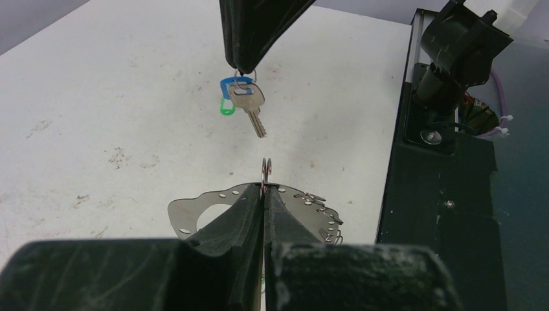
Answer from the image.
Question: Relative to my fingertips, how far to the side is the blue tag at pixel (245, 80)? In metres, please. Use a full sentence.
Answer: The side offset from the fingertips to the blue tag at pixel (245, 80) works out to 0.014 metres to the left.

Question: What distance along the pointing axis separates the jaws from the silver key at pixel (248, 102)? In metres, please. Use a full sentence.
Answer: The forward distance from the fingertips along the gripper's axis to the silver key at pixel (248, 102) is 0.071 metres.

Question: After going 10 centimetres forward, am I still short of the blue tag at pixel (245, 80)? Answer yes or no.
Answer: No

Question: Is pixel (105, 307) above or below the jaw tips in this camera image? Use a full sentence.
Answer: In the camera image, pixel (105, 307) is below the jaw tips.

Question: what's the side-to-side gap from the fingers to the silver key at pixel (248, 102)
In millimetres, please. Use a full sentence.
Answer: To be in line with the silver key at pixel (248, 102), the fingertips should slide 12 millimetres to the left.

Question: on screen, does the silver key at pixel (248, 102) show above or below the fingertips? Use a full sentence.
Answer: The silver key at pixel (248, 102) appears above the fingertips in the picture.

